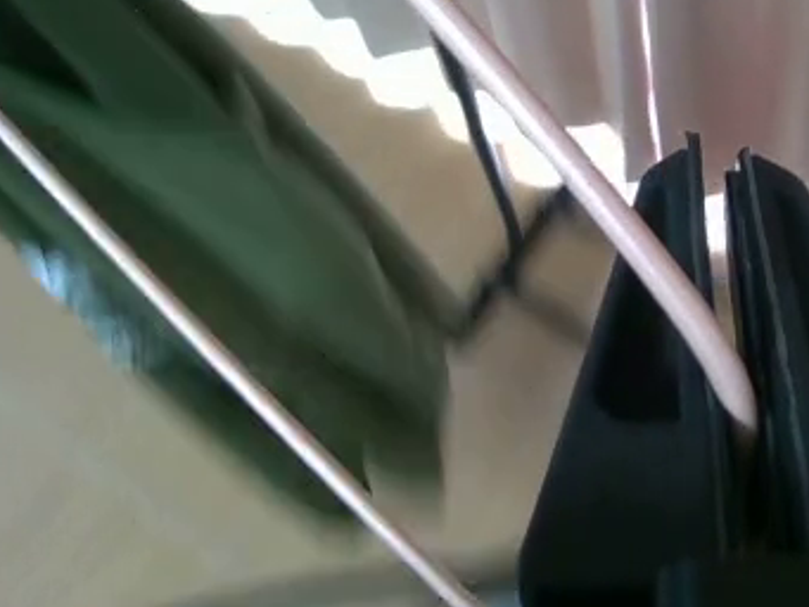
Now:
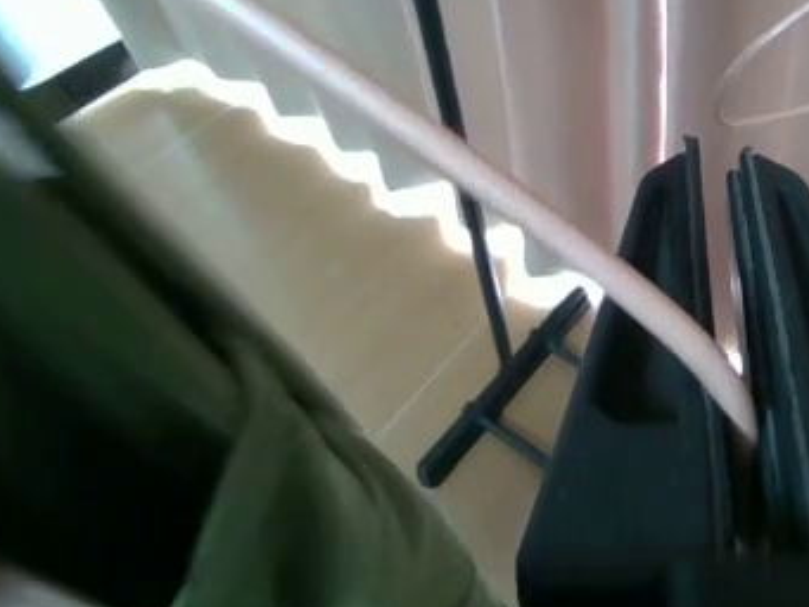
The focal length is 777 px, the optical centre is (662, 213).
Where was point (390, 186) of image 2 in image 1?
[376, 54]
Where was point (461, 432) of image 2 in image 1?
[477, 295]
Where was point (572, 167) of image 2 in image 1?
[554, 24]
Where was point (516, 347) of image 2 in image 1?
[521, 210]
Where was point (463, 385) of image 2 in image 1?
[474, 250]
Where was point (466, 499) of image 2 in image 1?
[489, 355]
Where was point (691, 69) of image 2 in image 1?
out of view
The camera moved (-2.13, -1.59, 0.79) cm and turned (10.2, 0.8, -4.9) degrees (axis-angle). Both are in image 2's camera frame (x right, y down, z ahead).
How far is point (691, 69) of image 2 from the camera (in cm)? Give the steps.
Same point in image 1: out of view, so can't triangulate
Estimated depth: about 81.0 cm
